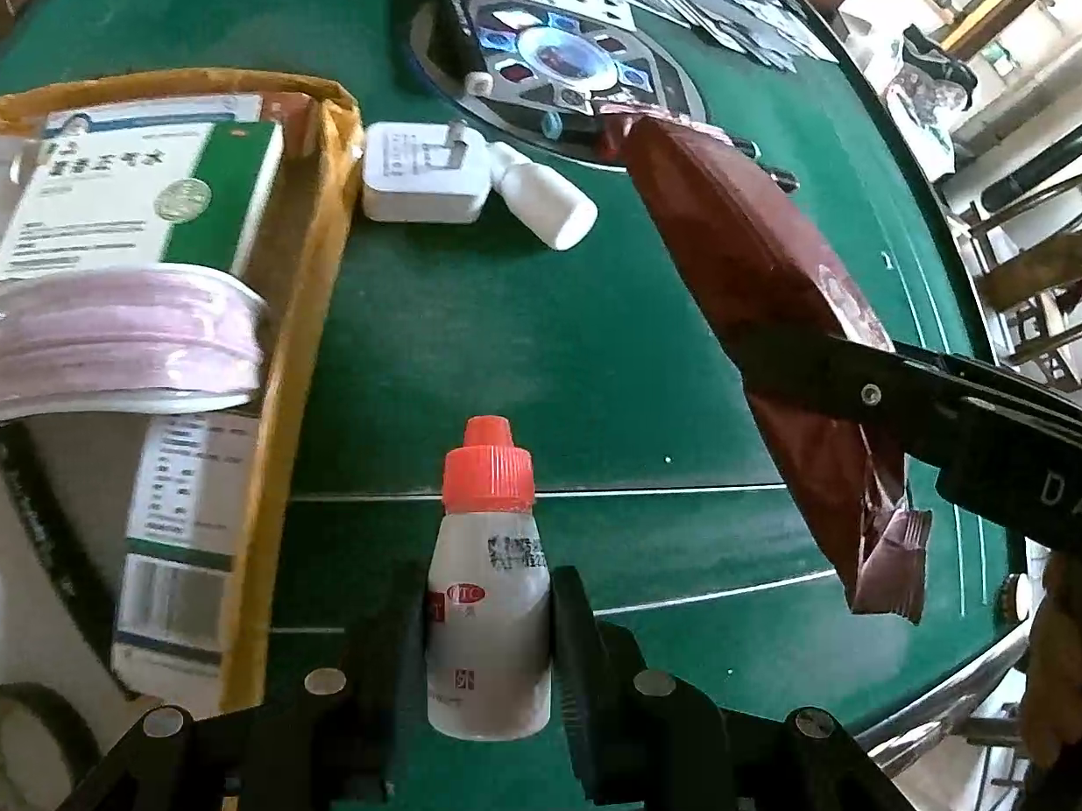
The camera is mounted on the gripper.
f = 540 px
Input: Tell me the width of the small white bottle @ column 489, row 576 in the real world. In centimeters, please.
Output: 2.5 centimeters
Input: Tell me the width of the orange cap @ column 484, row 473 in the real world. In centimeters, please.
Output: 1.9 centimeters
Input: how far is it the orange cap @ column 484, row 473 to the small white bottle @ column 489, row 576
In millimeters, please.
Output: 22 millimeters
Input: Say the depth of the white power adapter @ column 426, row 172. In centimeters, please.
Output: 18.8 centimeters
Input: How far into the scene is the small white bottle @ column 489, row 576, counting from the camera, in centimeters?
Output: 10.5 centimeters
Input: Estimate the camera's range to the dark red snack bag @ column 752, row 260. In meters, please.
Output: 0.116 meters
